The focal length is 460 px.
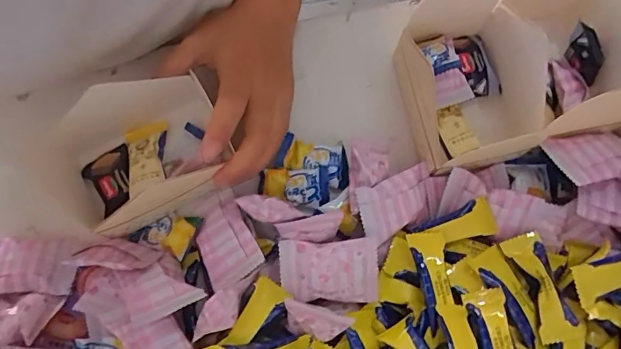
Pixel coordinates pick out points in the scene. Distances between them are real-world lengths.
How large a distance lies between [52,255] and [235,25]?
0.206 meters

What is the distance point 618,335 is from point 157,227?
0.310m

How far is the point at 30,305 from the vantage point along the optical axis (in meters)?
0.303

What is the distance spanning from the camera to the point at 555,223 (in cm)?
31.8

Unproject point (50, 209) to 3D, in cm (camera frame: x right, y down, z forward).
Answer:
(-19.6, 2.6, 34.8)

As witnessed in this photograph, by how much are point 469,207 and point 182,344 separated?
20.8 cm

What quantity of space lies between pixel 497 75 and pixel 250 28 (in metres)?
0.189

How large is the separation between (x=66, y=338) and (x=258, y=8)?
26.8 cm

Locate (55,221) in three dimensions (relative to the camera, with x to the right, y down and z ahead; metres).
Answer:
(-0.191, 0.035, 0.345)

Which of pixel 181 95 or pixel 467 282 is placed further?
pixel 181 95

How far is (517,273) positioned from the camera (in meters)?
0.306

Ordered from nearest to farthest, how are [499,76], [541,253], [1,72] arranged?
1. [1,72]
2. [541,253]
3. [499,76]

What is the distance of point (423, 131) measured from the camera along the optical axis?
327 millimetres

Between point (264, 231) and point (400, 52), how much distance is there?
167 mm

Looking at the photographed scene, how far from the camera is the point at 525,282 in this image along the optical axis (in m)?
0.304

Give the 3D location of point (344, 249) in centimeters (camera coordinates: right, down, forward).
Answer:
(2.2, 4.9, 30.2)

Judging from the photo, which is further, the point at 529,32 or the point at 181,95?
the point at 181,95

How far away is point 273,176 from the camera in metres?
0.341

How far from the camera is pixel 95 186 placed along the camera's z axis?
0.334 metres

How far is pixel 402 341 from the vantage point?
271 mm

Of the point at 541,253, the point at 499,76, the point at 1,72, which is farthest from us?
the point at 499,76

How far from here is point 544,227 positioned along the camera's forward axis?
315 millimetres

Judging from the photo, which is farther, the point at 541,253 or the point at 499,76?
the point at 499,76
